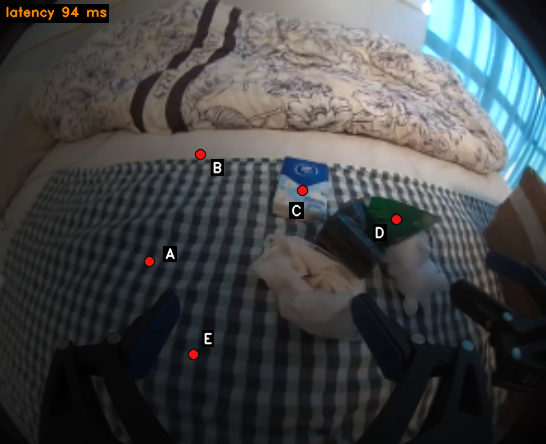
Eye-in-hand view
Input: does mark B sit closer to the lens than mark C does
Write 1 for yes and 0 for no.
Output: 0
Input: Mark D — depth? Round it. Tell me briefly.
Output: Mark D sits about 15 cm away.
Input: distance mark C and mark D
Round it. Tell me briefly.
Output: I'd say 9 cm.
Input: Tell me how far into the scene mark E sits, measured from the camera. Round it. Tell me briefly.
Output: Looks like 13 cm.
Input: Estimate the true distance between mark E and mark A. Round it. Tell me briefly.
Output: Approximately 10 cm.
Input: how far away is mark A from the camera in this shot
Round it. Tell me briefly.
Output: Around 17 cm.
